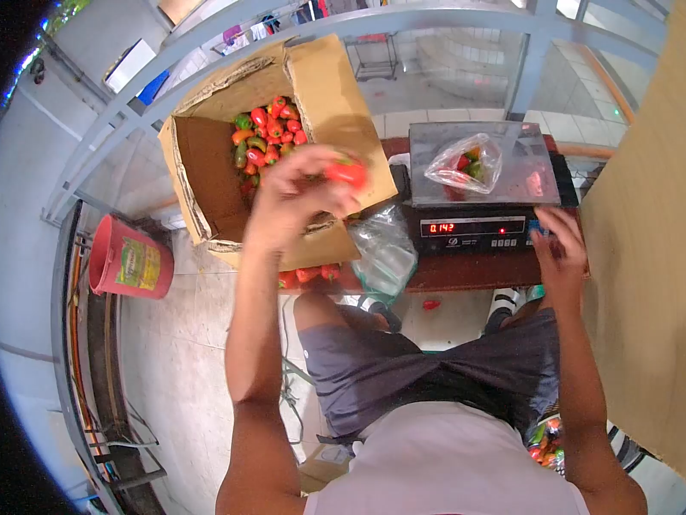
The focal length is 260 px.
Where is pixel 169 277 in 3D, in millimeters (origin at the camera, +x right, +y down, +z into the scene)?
(-1226, 151, 1553)

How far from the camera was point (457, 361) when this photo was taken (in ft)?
1.458

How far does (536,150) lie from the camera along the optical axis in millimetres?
453

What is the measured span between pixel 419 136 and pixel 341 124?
284 mm

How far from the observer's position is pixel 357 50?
313.7 cm

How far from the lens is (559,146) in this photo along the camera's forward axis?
0.847m

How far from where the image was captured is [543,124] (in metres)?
0.902

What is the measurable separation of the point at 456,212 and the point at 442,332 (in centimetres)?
58.9

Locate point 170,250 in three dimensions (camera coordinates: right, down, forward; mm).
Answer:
(-1244, -33, 1588)

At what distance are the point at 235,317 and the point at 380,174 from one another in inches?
11.53

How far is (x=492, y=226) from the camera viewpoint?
50.6cm

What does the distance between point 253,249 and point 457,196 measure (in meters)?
0.424

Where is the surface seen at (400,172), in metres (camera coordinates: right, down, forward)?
(0.147, -0.223, 0.652)

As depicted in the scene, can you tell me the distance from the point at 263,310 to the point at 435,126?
0.548 meters

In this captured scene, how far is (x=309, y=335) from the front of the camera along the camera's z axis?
21.76 inches

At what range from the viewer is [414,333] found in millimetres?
967

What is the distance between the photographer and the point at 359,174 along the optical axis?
26.7 cm
